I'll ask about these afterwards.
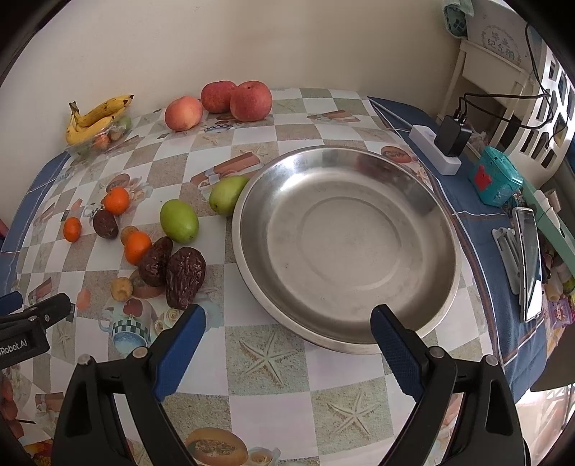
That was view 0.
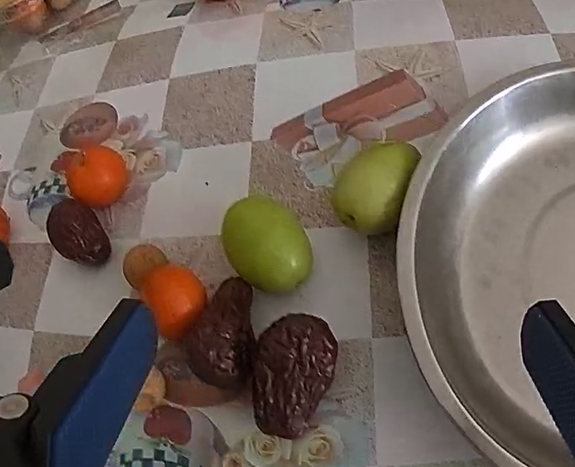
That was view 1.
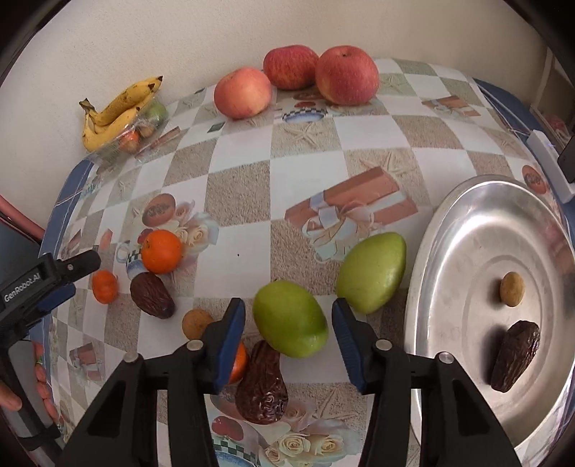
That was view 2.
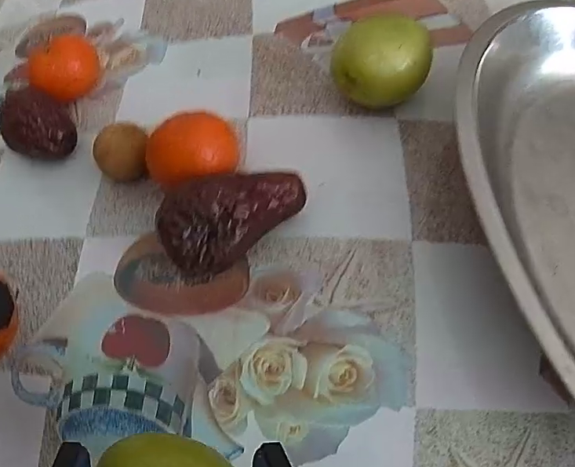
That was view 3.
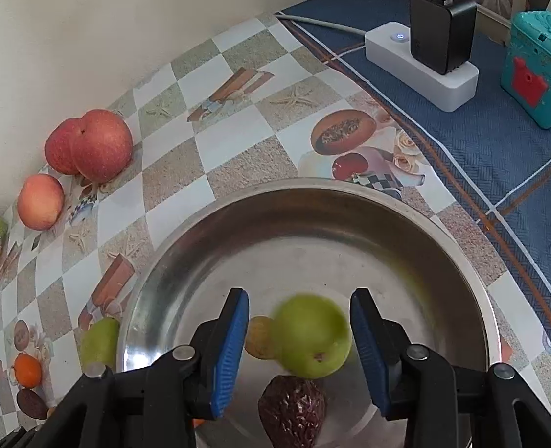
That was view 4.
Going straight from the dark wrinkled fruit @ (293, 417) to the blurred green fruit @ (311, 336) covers 5.2 cm.
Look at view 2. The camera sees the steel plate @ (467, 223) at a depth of 12.8 cm.
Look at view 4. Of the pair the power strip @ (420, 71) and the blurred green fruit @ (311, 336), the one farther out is the power strip.
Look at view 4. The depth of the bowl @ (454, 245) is 14.0 cm.
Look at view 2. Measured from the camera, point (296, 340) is 11.1 cm away.
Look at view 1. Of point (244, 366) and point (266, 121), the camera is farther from point (266, 121).
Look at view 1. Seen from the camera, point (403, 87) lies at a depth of 27.7 cm.
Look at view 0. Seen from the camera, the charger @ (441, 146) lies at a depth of 27.5 cm.
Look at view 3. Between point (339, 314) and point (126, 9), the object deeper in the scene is point (126, 9).
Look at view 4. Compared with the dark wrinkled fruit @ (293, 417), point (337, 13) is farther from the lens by 18.6 cm.
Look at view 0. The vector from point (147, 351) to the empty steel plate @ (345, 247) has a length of 19.1 cm.
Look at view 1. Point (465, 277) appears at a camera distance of 22.3 cm.
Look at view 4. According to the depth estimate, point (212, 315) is 20.0 cm from the camera.
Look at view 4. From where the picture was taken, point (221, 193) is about 23.1 cm away.
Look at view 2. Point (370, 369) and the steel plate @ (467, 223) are 14.2 cm apart.
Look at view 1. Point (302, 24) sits 32.5 cm from the camera.
